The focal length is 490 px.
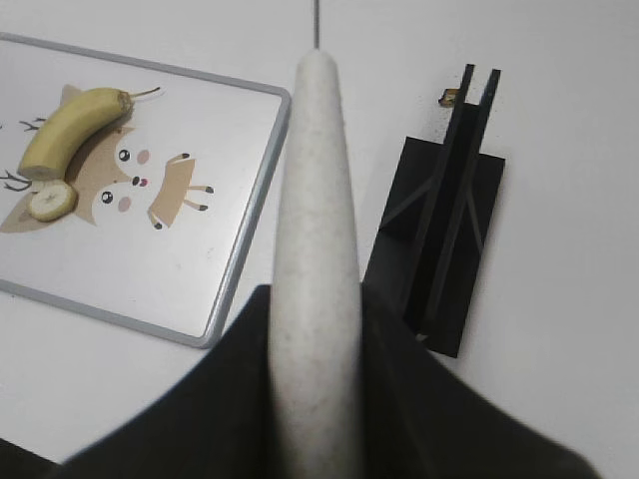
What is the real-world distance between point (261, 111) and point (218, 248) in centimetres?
12.2

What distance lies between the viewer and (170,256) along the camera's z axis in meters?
0.39

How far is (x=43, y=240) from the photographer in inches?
16.07

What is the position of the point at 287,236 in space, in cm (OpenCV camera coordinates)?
(-0.7, 0.3, 10.4)

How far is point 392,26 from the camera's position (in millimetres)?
429

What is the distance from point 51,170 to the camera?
39.7 centimetres

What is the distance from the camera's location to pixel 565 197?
372 millimetres

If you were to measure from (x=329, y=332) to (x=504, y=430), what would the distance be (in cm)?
3.6

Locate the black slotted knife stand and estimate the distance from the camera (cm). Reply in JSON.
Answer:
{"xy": [444, 221], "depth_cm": 25.9}

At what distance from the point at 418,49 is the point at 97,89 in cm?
27.4

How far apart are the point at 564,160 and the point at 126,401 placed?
1.246 ft

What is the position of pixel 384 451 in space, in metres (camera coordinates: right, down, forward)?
(0.009, 0.035, 0.074)

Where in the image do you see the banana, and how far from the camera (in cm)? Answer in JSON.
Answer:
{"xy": [70, 131], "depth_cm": 40.4}

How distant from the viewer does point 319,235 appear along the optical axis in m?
0.10

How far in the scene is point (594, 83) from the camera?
39.3cm

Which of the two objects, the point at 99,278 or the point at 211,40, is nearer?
the point at 99,278

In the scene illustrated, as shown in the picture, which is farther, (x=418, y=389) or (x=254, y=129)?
(x=254, y=129)

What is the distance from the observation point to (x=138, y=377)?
14.68 inches
